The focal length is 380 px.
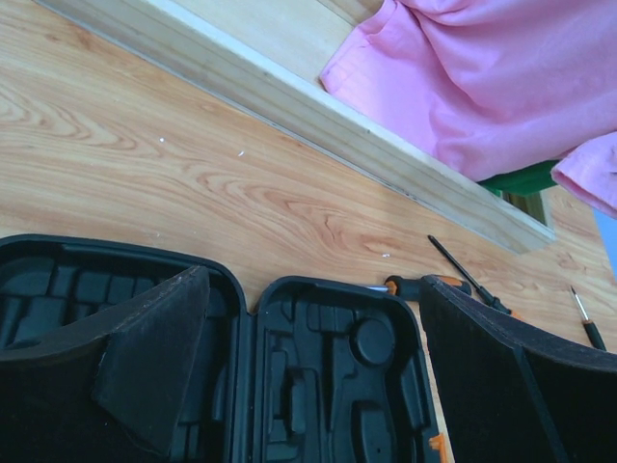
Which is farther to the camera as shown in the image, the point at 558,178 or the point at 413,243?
the point at 413,243

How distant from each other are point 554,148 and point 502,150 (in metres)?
0.045

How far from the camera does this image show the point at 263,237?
0.300 m

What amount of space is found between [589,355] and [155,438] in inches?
4.21

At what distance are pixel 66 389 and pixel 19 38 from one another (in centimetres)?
29.7

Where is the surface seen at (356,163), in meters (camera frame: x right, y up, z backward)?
(0.042, 0.072, -0.379)

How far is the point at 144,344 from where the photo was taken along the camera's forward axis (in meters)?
0.094

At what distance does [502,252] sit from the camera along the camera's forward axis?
478 mm

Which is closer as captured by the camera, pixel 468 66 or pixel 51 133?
pixel 51 133

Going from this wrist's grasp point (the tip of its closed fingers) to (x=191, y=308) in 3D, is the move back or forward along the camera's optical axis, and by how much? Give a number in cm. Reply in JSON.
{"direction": "back", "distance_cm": 2.0}

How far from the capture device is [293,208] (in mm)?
327

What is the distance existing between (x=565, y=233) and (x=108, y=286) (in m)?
0.649

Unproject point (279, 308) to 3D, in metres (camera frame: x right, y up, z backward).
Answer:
(-0.026, -0.054, -0.277)

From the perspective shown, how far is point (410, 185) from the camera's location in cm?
39.7

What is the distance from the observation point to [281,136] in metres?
0.351

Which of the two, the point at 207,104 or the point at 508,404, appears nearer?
the point at 508,404

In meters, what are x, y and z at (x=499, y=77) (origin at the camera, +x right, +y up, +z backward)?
(0.201, 0.171, -0.405)

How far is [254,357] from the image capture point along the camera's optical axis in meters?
0.228

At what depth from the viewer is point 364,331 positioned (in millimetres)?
295

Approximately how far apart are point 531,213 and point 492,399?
46.8 centimetres

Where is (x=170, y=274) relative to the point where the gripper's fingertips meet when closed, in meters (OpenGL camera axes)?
(-0.089, -0.006, -0.083)

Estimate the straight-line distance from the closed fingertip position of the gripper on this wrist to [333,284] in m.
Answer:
0.129

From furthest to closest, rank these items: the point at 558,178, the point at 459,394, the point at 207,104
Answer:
1. the point at 207,104
2. the point at 558,178
3. the point at 459,394

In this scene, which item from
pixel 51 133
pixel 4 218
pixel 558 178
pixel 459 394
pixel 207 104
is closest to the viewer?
pixel 459 394

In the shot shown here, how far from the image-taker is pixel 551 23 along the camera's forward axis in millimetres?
362

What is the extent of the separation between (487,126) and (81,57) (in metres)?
0.393

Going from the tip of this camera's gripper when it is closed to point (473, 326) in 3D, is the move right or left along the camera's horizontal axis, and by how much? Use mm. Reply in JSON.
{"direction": "right", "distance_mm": 42}
